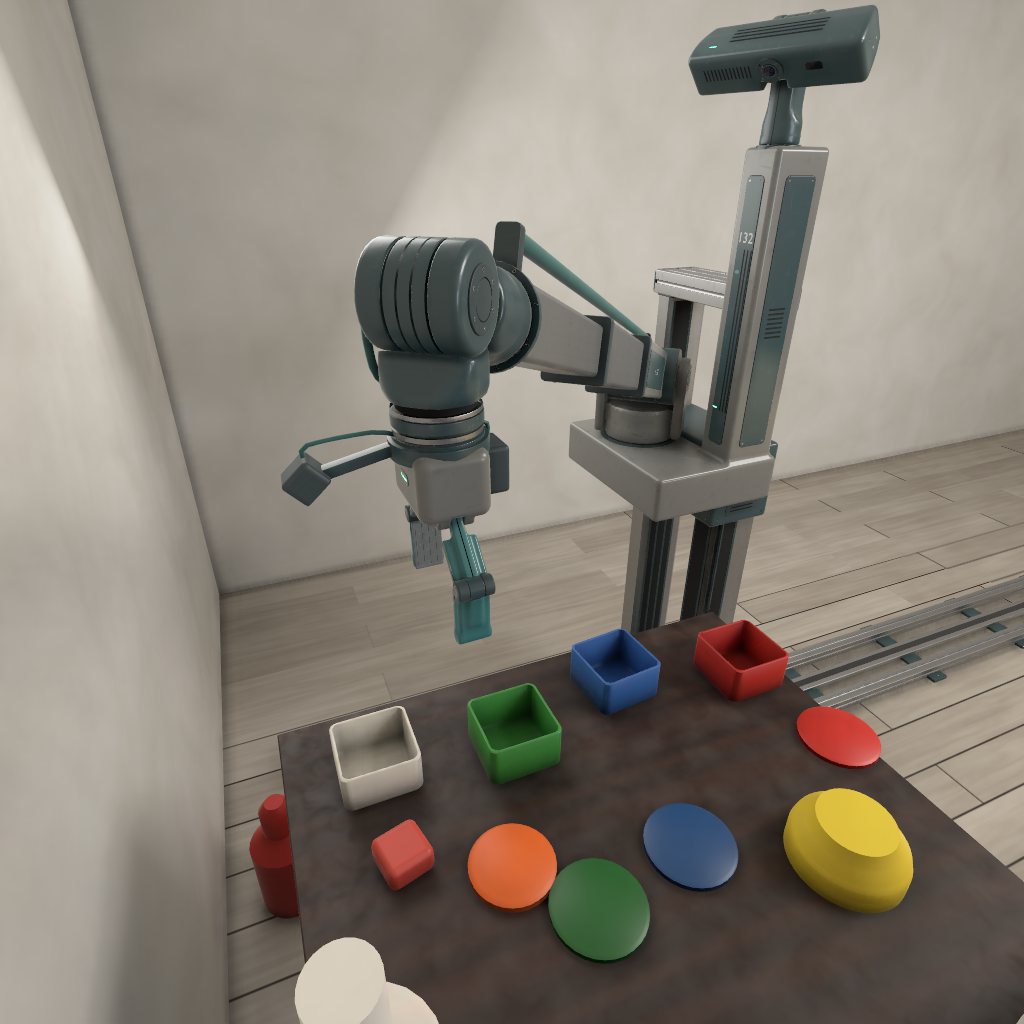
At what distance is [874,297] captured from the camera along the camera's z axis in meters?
3.228

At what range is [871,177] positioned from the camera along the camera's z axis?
2907mm

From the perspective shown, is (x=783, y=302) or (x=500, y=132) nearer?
(x=783, y=302)

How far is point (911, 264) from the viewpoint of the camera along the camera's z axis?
127.14 inches

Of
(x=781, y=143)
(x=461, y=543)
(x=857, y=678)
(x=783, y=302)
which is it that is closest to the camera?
(x=461, y=543)

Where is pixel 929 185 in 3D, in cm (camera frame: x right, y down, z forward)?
(199.3, -155.9, 305.6)

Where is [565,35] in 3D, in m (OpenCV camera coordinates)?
(0.181, -1.615, 2.170)

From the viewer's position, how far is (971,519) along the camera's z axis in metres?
3.125

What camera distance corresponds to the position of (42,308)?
0.943m

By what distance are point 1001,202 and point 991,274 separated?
0.371 m

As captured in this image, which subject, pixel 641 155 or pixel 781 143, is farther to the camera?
pixel 641 155

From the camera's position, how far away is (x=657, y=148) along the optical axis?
2463mm

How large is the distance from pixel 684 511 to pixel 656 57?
1.982 metres

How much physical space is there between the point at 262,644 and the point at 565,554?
4.215ft

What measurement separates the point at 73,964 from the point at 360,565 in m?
2.138

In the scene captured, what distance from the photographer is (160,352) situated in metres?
2.109

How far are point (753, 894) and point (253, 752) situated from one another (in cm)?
161.0

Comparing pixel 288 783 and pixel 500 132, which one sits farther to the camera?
pixel 500 132

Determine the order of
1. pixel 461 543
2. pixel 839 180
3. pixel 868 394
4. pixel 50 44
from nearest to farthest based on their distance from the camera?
pixel 461 543 → pixel 50 44 → pixel 839 180 → pixel 868 394

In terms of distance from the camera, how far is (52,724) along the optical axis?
691mm

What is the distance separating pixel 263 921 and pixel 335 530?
147.1 cm

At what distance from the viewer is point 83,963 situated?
653 mm

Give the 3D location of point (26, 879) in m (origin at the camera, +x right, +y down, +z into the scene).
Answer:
(-0.432, 0.327, 0.570)
